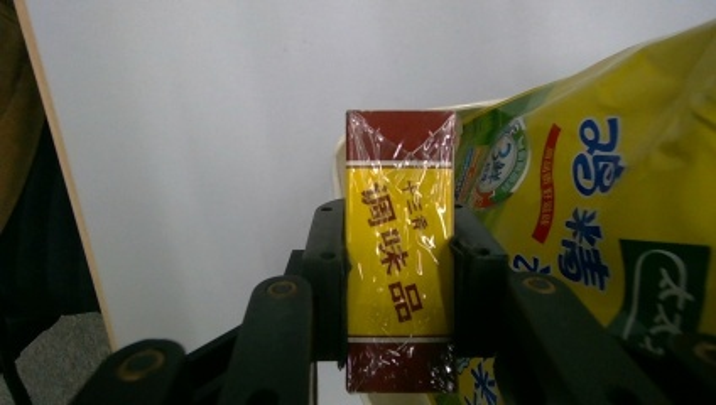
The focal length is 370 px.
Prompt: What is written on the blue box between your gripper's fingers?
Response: The box between my fingers is yellow and dark red rather than blue, and it has Chinese characters reading 调味品 on it.

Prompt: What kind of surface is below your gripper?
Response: It's a plain, pale white or grey tabletop with a light brown edge.

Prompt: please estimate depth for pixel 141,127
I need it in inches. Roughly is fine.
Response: 9 in

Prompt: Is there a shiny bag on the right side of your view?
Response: Yes, a shiny bag with large Chinese characters is on the right.

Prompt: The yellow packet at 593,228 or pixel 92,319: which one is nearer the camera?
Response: the yellow packet at 593,228

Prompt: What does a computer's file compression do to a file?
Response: Makes it take up less storage space

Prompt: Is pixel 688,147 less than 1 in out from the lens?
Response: no

